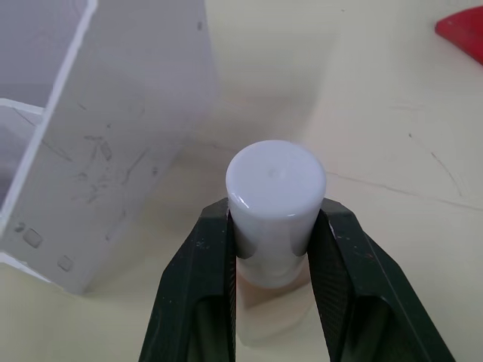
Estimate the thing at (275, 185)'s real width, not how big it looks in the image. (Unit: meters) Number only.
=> 0.022
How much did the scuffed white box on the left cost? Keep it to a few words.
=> Can't tell from the photo.
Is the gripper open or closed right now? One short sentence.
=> It's closed around a white, round-topped object.
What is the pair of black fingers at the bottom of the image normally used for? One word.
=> Gripping
